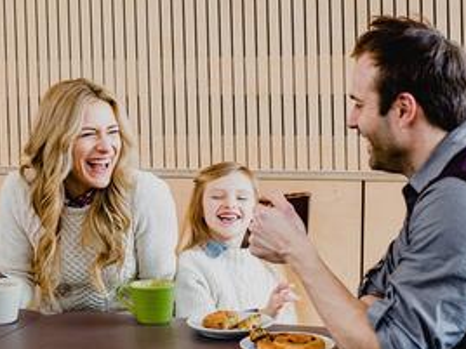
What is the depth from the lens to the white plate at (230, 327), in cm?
235.5
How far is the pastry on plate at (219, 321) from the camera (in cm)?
239.6
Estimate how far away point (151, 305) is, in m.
2.492
